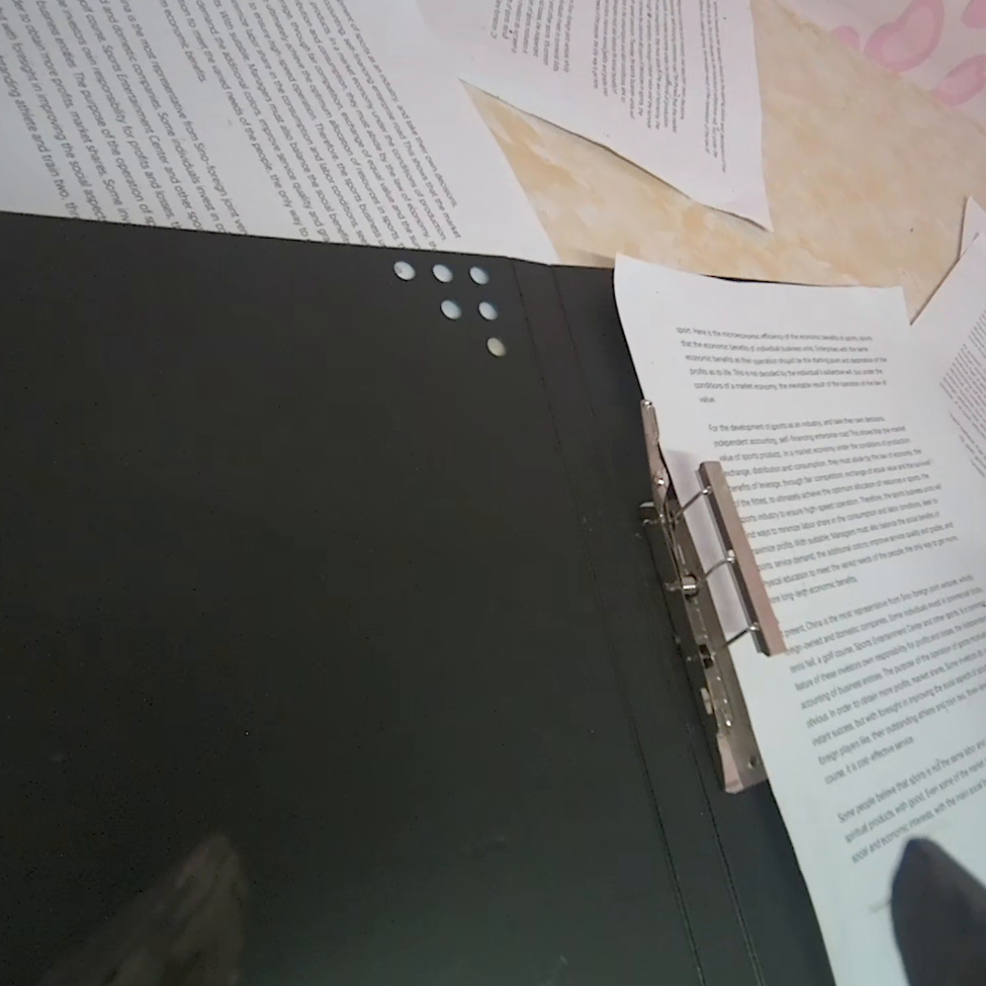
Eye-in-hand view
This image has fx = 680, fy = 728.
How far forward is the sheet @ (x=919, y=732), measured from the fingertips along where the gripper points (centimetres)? 14.6 cm from the fingertips.
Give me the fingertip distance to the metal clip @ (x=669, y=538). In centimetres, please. approx 16.7 cm
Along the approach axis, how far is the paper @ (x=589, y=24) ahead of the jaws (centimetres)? 37.0 cm or so.
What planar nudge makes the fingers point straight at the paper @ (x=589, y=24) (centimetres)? Translate 2.1 cm right and 13.3 cm up.
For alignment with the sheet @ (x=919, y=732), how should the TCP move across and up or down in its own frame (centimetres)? It's 15.1 cm right and 12.2 cm down in the gripper's frame.
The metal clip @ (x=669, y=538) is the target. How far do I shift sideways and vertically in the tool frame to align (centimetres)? You'd move 4.3 cm right and 4.0 cm down.
